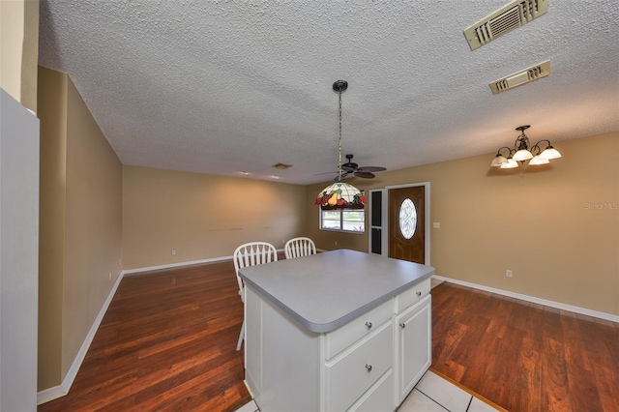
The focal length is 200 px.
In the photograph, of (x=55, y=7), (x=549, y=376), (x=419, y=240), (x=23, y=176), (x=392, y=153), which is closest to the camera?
(x=23, y=176)

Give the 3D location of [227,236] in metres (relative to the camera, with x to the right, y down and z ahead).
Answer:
(-2.22, 0.83, 5.50)

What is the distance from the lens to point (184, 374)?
168cm

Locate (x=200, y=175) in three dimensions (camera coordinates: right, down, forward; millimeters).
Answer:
(-2736, -766, 5098)

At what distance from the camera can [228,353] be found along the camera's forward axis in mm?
1927

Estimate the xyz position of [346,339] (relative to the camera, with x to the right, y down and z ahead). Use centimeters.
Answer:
(18, 66, 100)

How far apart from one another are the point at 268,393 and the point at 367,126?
8.36 ft

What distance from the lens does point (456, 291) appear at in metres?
3.38

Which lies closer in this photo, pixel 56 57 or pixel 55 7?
pixel 55 7

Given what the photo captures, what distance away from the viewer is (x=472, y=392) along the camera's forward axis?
152cm

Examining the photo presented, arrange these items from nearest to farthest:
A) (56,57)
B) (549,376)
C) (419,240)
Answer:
(56,57) < (549,376) < (419,240)

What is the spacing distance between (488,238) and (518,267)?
1.76 feet

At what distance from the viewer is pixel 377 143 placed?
9.61 feet

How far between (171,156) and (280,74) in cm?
305

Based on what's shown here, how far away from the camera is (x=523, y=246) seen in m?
3.09

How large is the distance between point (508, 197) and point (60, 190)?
17.3 feet

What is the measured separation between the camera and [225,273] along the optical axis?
14.1 feet

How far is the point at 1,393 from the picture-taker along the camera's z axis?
550 millimetres

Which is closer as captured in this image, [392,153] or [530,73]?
[530,73]

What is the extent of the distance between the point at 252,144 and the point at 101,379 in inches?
109

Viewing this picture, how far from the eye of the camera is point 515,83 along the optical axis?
156 cm

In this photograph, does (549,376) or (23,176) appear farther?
(549,376)

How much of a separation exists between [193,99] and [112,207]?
2.77m
